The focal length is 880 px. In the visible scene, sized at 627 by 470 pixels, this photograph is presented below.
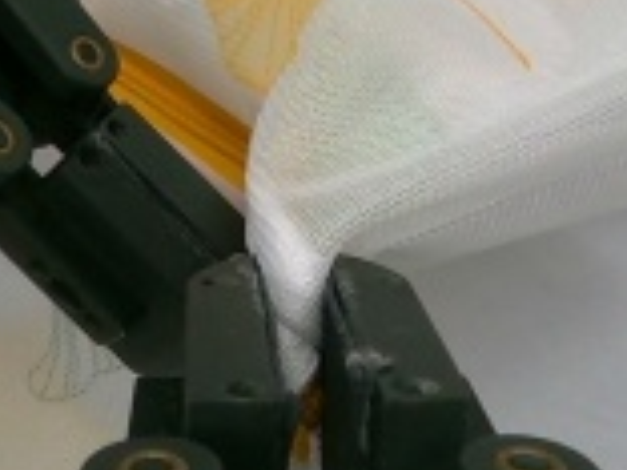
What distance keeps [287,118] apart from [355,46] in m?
0.01

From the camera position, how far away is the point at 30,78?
0.389 ft

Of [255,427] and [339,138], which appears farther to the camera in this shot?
[339,138]

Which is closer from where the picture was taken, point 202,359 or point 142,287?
point 202,359

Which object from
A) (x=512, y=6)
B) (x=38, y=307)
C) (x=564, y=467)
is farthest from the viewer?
(x=38, y=307)

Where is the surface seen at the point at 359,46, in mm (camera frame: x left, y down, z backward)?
(-6, -24, -115)

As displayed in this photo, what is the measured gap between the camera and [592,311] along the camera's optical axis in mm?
168

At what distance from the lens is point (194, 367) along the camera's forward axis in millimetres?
77

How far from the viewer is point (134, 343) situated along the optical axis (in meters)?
0.12

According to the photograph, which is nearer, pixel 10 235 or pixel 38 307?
pixel 10 235

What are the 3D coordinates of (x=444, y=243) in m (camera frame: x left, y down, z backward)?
(-0.017, 0.001, -0.119)

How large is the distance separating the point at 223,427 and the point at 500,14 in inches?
3.43

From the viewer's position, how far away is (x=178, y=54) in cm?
15.3

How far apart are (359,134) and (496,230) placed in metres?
0.03

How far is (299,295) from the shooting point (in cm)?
9.7

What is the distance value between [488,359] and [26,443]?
0.311ft

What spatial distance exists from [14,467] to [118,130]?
0.327 ft

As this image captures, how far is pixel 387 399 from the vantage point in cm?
7.4

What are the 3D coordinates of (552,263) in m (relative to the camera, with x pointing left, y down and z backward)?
(-0.046, 0.006, -0.173)

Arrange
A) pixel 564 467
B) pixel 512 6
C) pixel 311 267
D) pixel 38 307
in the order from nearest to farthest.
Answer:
1. pixel 564 467
2. pixel 311 267
3. pixel 512 6
4. pixel 38 307

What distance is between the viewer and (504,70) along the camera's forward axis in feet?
0.40

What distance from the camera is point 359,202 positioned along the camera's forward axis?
0.333 feet

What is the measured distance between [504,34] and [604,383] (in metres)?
0.07
